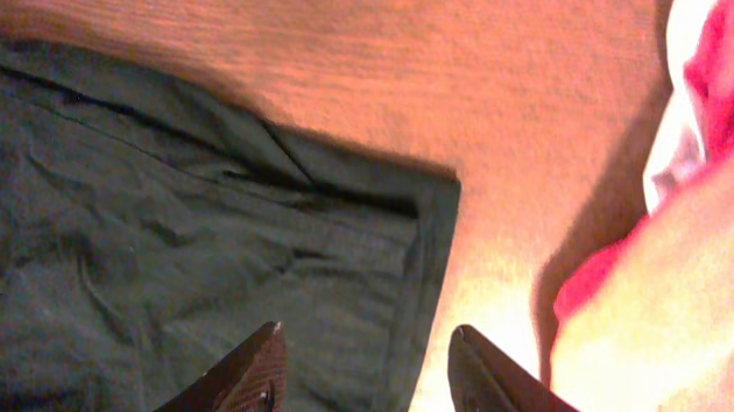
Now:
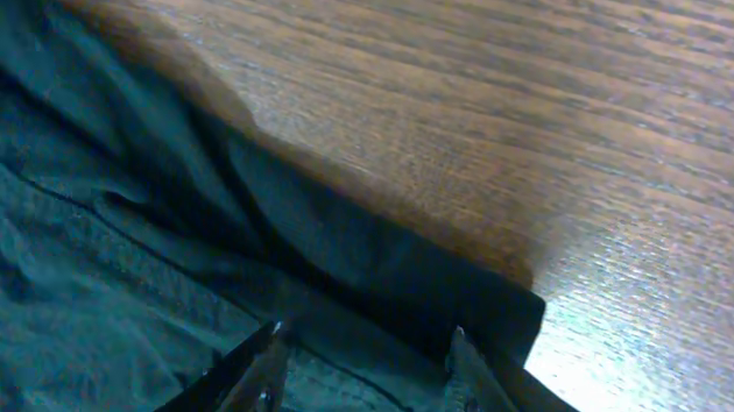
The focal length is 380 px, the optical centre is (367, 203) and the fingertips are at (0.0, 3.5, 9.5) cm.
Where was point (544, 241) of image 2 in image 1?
[456, 153]
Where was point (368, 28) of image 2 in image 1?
[349, 65]
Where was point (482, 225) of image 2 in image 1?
[424, 152]
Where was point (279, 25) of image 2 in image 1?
[302, 70]
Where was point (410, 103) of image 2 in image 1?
[377, 98]
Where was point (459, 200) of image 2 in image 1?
[411, 143]
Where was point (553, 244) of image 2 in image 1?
[461, 154]
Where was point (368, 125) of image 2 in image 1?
[357, 113]
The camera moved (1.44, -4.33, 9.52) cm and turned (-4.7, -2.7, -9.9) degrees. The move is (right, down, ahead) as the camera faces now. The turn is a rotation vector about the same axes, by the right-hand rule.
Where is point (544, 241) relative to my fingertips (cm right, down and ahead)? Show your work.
Match in image 1: (456, 153)
Lens distortion: small
With the camera's turn undone = (456, 153) rotated by (4.7, 2.7, 9.9) degrees = (487, 138)
Disparity in y = 138 − 241 = -103 px
Pixels from centre = 138 − 203 = -65 px
Depth = (focal length × move down − pixels from centre × move ahead) ÷ disparity = (380 × (-4.33) − (-65) × 9.52) ÷ (-103) = (-1645.4 − (-618.8)) ÷ (-103) = -1026.6 ÷ (-103) = 10.0 cm
Right of the camera = (x − centre x) × depth ÷ focal length = (544 − 367) × 10.0 ÷ 380 = 4.7 cm
Down from the camera = (y − centre y) × depth ÷ focal length = (241 − 203) × 10.0 ÷ 380 = 1.0 cm
From the fingertips = (right, down, depth) − fingertips = (4.7, 1.0, 10.0) − (0.0, 3.5, 9.5) = (4.7, -2.5, 0.5) cm
Between the fingers? no
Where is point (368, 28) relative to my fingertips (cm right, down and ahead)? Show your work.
Match in image 1: (349, 65)
Lens distortion: small
With the camera's turn undone = (349, 65) rotated by (4.7, 2.7, 9.9) degrees = (394, 29)
Disparity in x = 394 − 368 = 26 px
Pixels from centre = 394 − 367 = 27 px
Depth = (focal length × move right − pixels from centre × move ahead) ÷ disparity = (380 × 1.44 − 27 × 9.52) ÷ 26 = (547.2 − 257.04) ÷ 26 = 290.16 ÷ 26 = 11.2 cm
Right of the camera = (x − centre x) × depth ÷ focal length = (368 − 367) × 11.2 ÷ 380 = 0.0 cm
Down from the camera = (y − centre y) × depth ÷ focal length = (28 − 203) × 11.2 ÷ 380 = -5.2 cm
From the fingertips = (right, down, depth) − fingertips = (0.0, -5.2, 11.2) − (0.0, 3.5, 9.5) = (0.0, -8.7, 1.7) cm
Between the fingers? no
